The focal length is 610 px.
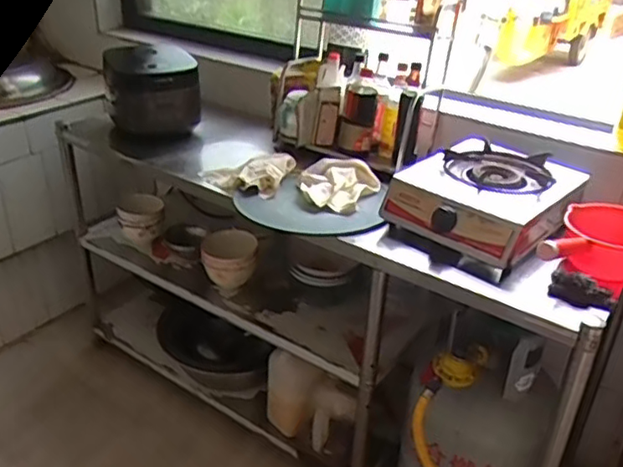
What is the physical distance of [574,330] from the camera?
980mm

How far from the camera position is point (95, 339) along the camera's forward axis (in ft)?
6.86

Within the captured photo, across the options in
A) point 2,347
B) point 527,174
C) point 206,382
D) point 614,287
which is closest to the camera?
point 614,287

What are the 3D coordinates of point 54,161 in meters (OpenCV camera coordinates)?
(-0.804, -0.227, 1.898)

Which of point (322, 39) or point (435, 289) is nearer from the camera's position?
point (435, 289)

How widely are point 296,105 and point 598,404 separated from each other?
1083 mm

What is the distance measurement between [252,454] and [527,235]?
3.237 feet

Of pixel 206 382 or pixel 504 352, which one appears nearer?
pixel 504 352

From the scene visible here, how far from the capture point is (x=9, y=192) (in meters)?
1.86

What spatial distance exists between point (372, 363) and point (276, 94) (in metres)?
0.77

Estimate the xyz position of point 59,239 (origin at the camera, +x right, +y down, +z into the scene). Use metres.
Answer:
(-0.866, 0.022, 2.080)

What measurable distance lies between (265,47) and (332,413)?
40.80 inches

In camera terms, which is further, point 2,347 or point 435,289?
point 2,347

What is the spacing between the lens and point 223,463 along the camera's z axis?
5.480ft

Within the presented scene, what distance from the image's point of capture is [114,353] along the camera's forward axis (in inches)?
80.08

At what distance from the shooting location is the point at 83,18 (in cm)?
207.8

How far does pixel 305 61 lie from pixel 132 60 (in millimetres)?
502

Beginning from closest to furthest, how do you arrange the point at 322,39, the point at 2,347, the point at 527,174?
the point at 527,174
the point at 322,39
the point at 2,347

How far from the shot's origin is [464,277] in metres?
1.11

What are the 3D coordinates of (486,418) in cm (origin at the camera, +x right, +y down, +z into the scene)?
(34.9, 36.9, 120.6)

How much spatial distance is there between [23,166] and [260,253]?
83.4cm

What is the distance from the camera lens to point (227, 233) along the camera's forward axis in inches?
61.66

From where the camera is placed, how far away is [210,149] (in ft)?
5.43
